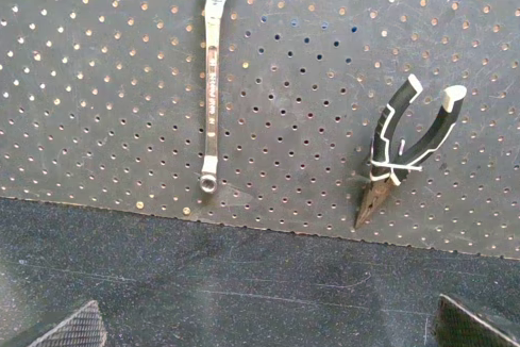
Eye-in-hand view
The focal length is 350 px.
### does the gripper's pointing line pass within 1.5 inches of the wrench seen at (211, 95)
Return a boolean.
False

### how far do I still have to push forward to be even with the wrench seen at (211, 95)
Approximately 9.5 inches.

